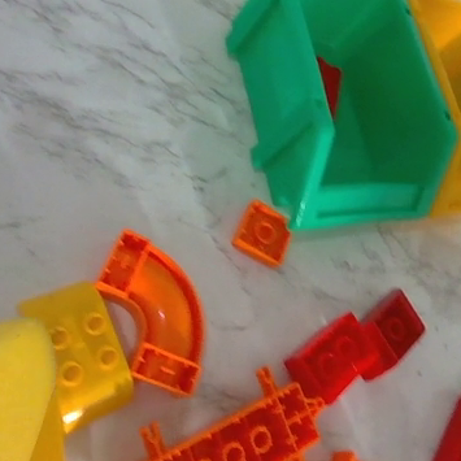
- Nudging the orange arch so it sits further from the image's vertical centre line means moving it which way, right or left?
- left
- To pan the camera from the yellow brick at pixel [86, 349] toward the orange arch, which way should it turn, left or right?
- right
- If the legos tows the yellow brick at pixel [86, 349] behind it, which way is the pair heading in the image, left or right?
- right
